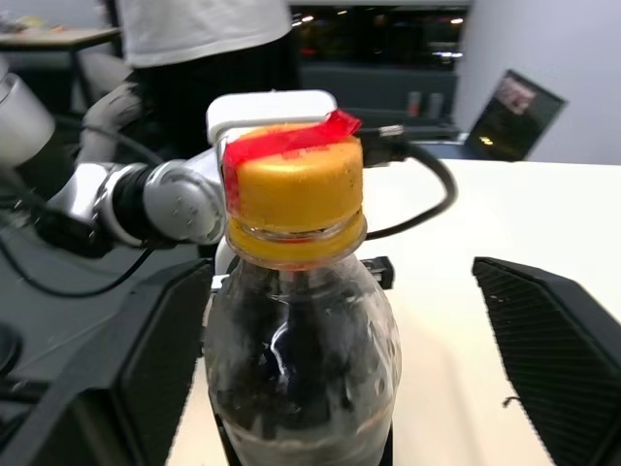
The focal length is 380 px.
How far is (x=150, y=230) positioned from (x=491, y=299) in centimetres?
28.3

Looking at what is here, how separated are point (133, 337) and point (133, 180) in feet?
0.914

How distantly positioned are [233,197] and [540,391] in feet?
0.243

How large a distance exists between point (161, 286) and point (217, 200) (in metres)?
0.228

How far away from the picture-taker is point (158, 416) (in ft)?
0.221

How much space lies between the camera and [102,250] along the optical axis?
0.330 meters

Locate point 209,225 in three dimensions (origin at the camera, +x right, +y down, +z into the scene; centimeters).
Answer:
(-7.9, -0.4, 30.7)

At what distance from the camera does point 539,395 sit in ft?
0.257

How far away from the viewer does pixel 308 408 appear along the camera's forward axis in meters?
0.099

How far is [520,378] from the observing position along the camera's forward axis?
0.282 ft

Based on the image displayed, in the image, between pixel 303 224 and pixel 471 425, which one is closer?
pixel 303 224

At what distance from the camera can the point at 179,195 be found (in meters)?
0.296

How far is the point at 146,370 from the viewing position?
2.49 inches

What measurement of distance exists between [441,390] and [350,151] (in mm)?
272

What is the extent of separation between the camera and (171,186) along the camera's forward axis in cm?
29.6

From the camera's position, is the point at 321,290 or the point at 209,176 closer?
the point at 321,290

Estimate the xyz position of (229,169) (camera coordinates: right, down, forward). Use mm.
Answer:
(-16, -12, 78)

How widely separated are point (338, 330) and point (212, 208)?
0.221 metres

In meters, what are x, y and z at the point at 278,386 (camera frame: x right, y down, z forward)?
(-0.008, 0.040, 0.099)

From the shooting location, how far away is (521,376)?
8.5 centimetres

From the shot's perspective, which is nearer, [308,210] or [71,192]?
[308,210]
